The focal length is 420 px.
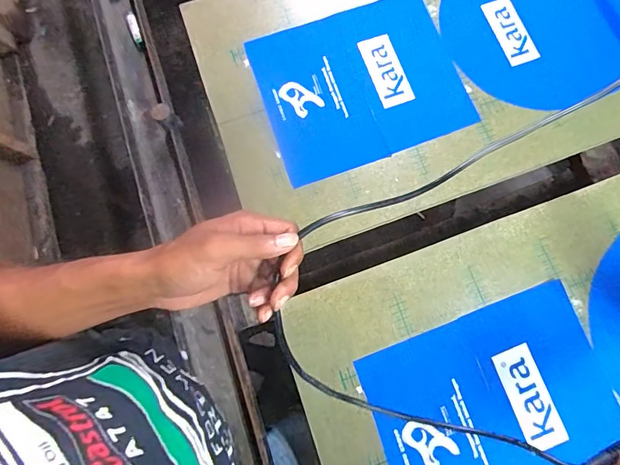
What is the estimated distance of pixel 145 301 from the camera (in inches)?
14.41

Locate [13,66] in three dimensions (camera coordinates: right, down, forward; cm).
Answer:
(-96.4, -55.7, 150.9)

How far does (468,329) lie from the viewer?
54.4cm

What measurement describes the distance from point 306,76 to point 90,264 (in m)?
0.414

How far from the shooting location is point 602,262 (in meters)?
0.534

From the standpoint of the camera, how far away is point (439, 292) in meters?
0.557

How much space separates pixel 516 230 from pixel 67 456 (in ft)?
1.746

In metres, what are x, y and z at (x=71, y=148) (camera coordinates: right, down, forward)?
(-0.764, -0.284, 1.482)

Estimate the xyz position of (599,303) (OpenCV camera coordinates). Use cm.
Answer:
(39.0, 9.6, 52.9)

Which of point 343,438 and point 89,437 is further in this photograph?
point 343,438

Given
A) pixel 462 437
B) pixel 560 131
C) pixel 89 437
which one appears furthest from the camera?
pixel 560 131

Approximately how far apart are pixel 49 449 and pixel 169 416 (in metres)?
0.113

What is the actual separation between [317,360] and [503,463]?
25.6cm

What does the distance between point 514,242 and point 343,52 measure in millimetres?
387

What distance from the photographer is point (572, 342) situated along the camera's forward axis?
52.6 centimetres

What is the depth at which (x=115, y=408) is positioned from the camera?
337 mm

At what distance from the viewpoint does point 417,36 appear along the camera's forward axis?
0.632m

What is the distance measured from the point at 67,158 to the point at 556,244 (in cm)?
147.9

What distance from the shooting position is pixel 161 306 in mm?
372

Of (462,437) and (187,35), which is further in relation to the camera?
(187,35)

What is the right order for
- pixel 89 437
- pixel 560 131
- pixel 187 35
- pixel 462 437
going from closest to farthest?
pixel 89 437 → pixel 462 437 → pixel 560 131 → pixel 187 35

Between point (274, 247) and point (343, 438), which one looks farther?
point (343, 438)

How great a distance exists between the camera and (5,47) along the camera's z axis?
57.45 inches
